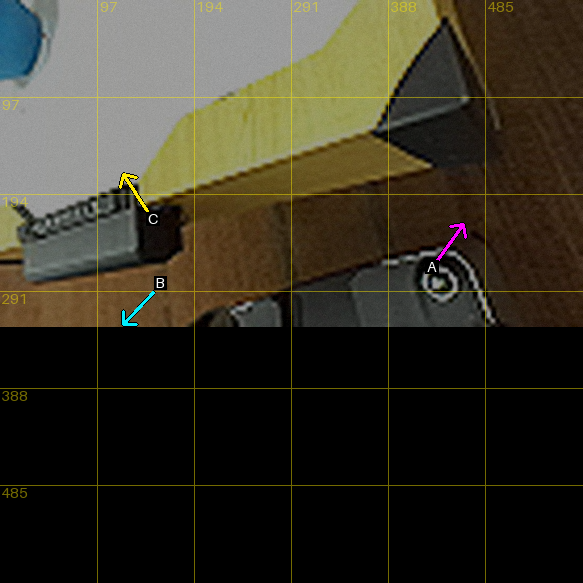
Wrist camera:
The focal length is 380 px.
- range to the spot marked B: 62.6 in
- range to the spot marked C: 14.4 in
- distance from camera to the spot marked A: 34.8 in
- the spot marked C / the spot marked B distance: 58.8 in
